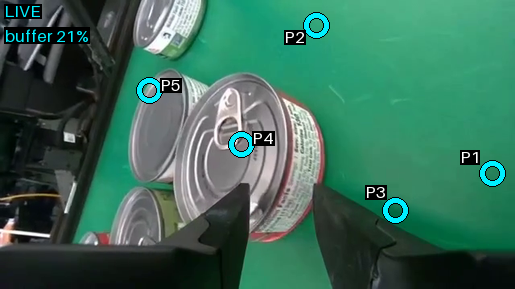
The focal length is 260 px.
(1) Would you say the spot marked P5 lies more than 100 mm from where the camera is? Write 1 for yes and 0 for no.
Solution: 1
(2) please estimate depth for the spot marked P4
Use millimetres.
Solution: From the look of it, the spot marked P4 is 121 mm from the camera.
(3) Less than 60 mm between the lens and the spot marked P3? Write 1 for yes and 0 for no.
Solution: 0
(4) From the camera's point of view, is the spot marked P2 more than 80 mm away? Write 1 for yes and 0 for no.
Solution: 1
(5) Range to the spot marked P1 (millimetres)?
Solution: Along the camera's viewing axis, the spot marked P1 is 81 mm out.
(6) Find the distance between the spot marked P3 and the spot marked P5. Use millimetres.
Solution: The estimated distance from the spot marked P5 to the spot marked P3 is 193 mm.
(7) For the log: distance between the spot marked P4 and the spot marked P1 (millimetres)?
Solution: From the spot marked P4 to the spot marked P1 it is 92 mm.
